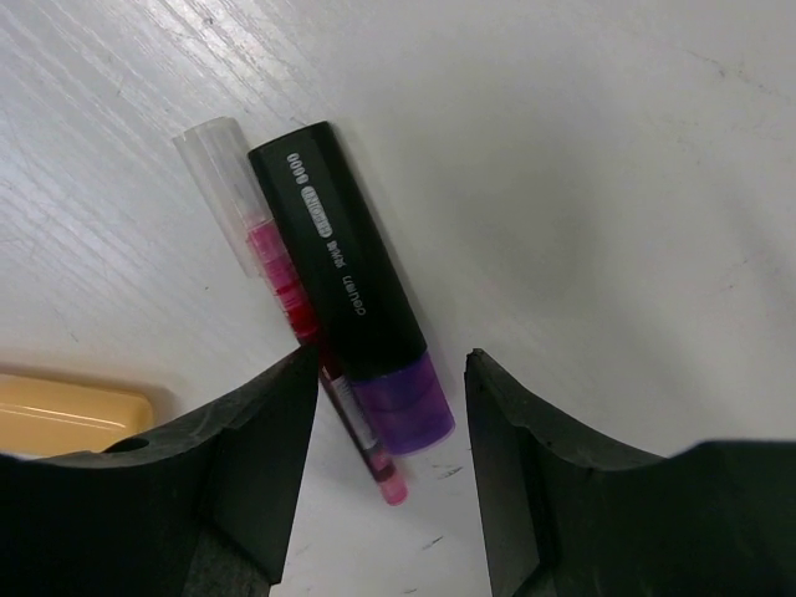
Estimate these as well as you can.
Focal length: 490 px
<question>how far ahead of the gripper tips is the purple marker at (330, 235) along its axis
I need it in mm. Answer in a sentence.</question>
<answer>To be level with the purple marker at (330, 235), the gripper must still advance 15 mm.</answer>
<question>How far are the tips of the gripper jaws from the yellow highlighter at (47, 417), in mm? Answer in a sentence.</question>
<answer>The gap between the jaw tips and the yellow highlighter at (47, 417) is about 102 mm.</answer>
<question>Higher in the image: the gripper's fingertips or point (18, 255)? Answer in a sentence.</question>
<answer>Point (18, 255) is higher in the image.</answer>
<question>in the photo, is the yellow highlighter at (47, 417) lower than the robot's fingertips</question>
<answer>Yes.</answer>
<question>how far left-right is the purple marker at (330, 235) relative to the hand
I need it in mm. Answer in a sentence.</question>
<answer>To line the gripper up with the purple marker at (330, 235), it needs to move 15 mm to the left.</answer>
